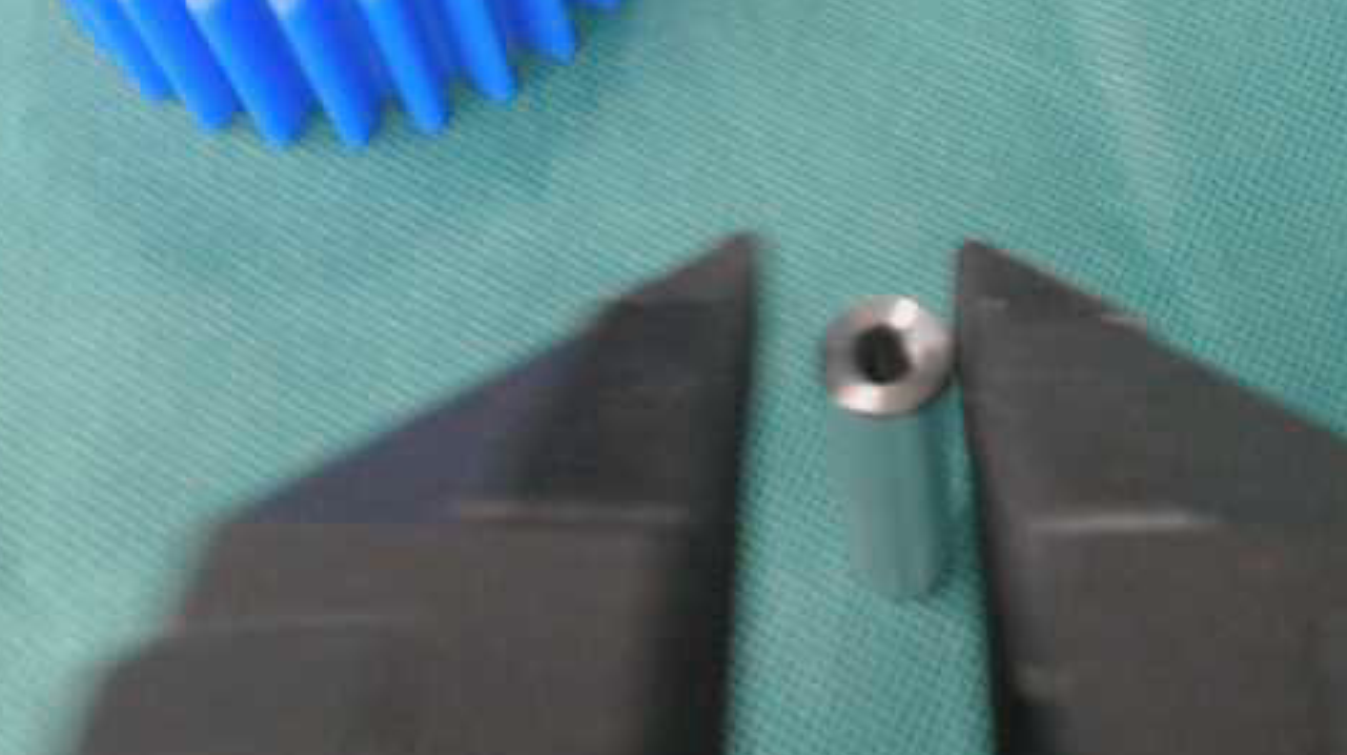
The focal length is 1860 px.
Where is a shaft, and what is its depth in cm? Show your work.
Position in the image: (890, 444)
Endpoints: (827, 447), (939, 447)
Span in the image = 939 − 827 = 112 px
Actual span ≈ 1.0 cm
Depth = focal length × actual span ÷ span in the image = 1860 × 1.0 ÷ 112 = 16.6 cm
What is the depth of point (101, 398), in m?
0.21
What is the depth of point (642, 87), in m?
0.23
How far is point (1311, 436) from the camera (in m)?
0.11
